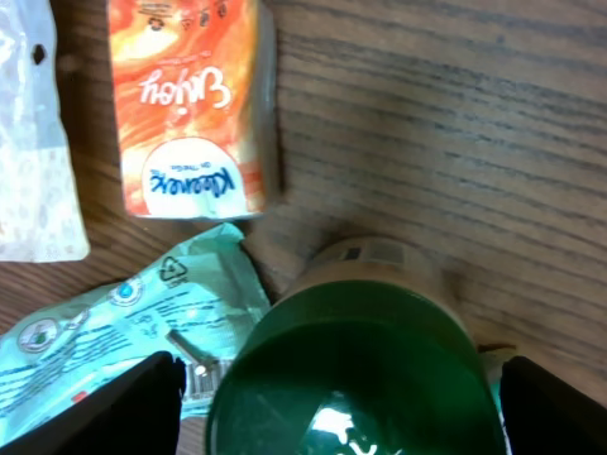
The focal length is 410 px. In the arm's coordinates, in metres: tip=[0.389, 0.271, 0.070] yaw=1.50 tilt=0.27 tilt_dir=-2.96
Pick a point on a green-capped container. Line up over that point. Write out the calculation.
Green-capped container: at (355, 381)
Spot straight below the gripper: (349, 376)
Gap right in the image: about 0.002 m
Gap up in the image: about 0.007 m
Image right, in the arm's axes = (cos(yaw), sin(yaw)) = (cos(1.50), sin(1.50)) = (0.071, 0.997)
Image up, in the arm's axes = (-sin(yaw), cos(yaw)) = (-0.997, 0.071)
Move = gap right * image right + gap up * image up = 0.002 * (0.071, 0.997) + 0.007 * (-0.997, 0.071) = (-0.007, 0.002) m
Target = tip + move = (0.389, 0.271) + (-0.007, 0.002) = (0.382, 0.273) m
Length of the move = sqrt((-0.007)^2 + 0.002^2) = 0.007 m
Lined up to begin with (within 0.02 m)? 0.007 < 0.02, so yes
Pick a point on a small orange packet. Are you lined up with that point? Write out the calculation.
Small orange packet: at (192, 46)
Spot straight below the gripper: (349, 376)
Gap right in the image: about -0.055 m
Gap up in the image: about 0.085 m
Image right, in the arm's axes = (cos(yaw), sin(yaw)) = (cos(1.50), sin(1.50)) = (0.071, 0.997)
Image up, in the arm's axes = (-sin(yaw), cos(yaw)) = (-0.997, 0.071)
Move = gap right * image right + gap up * image up = -0.055 * (0.071, 0.997) + 0.085 * (-0.997, 0.071) = (-0.089, -0.049) m
Target = tip + move = (0.389, 0.271) + (-0.089, -0.049) = (0.300, 0.222) m
Length of the move = sqrt((-0.089)^2 + (-0.049)^2) = 0.102 m
Lined up (within 0.02 m)? 0.102 >= 0.02, so no
